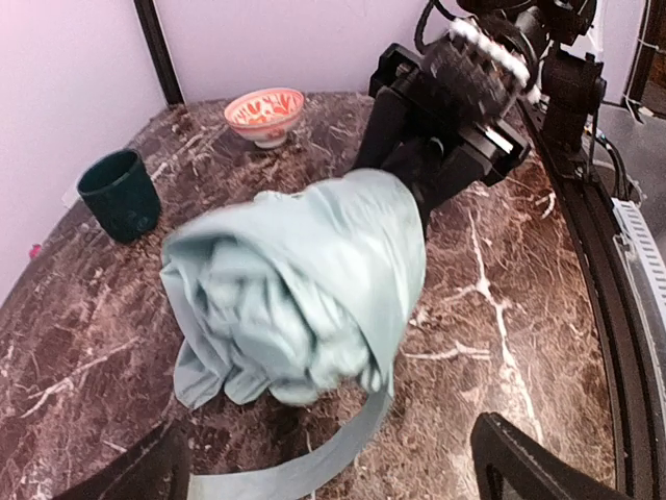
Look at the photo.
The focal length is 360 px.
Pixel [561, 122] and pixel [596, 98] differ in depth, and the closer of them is pixel [596, 98].
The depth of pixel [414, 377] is 255 millimeters.
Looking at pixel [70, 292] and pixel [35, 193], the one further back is pixel [35, 193].
